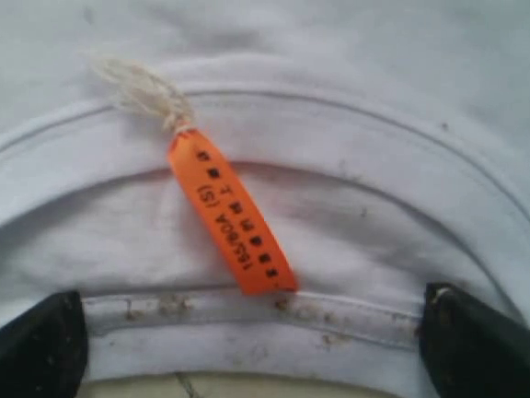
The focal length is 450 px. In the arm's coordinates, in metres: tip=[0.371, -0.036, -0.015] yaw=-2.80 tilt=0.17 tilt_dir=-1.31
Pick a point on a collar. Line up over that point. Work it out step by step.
Collar: at (259, 317)
Spot straight below the gripper: (254, 321)
Error right in the picture ≈ 0.001 m
Error up in the picture ≈ 0.003 m
Picture right, in the arm's axes = (cos(yaw), sin(yaw)) = (cos(-2.80), sin(-2.80)) = (-0.942, -0.335)
Picture up, in the arm's axes = (-sin(yaw), cos(yaw)) = (0.335, -0.942)
Move = error right * picture right + error up * picture up = 0.001 * (-0.942, -0.335) + 0.003 * (0.335, -0.942) = (0.000, -0.003) m
Target = tip + move = (0.371, -0.036) + (0.000, -0.003) = (0.371, -0.039) m
Distance to move = sqrt(0.000^2 + (-0.003)^2) = 0.003 m
Lined up to begin with (within 0.02 m)? 0.003 < 0.02, so yes
